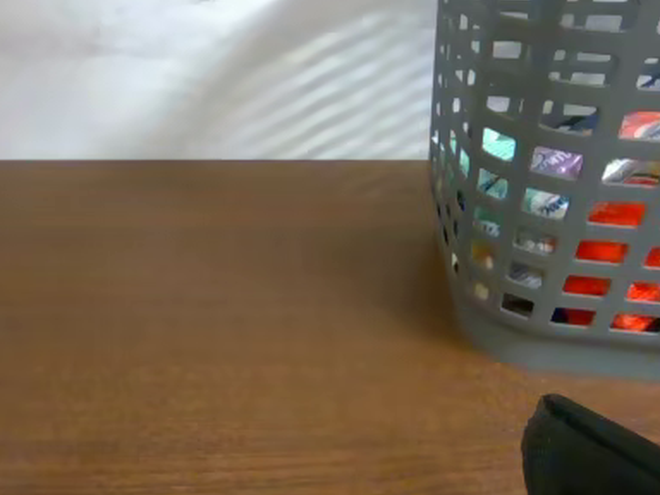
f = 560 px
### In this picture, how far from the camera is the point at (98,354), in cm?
34.6 cm

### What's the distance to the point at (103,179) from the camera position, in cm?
56.0 cm

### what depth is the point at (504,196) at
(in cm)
30.3 cm

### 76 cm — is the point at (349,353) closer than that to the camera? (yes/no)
yes

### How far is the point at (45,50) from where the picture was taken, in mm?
532 mm

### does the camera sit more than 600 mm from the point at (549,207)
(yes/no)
no

